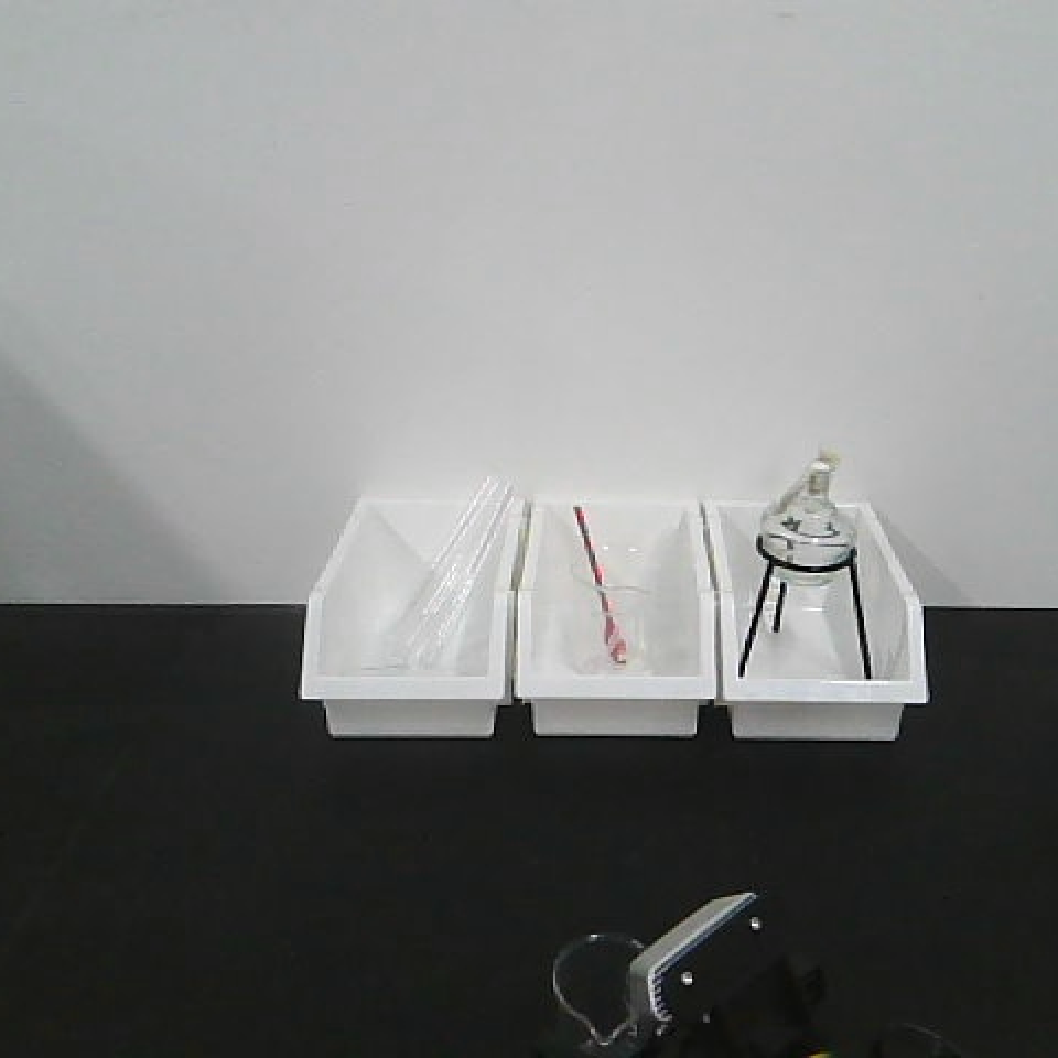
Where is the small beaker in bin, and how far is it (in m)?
(591, 651), 0.971 m
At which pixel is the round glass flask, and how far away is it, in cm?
(807, 538), 91.5 cm
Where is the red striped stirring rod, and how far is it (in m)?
(618, 646), 0.963 m
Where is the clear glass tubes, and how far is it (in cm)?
(457, 580), 99.5 cm
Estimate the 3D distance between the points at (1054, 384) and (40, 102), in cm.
88.7
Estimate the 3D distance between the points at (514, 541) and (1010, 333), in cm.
47.2
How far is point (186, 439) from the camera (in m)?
0.994
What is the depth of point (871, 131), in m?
0.880
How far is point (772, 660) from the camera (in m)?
0.962
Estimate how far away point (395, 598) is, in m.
1.035
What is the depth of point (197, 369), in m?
0.968
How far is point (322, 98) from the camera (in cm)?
87.2
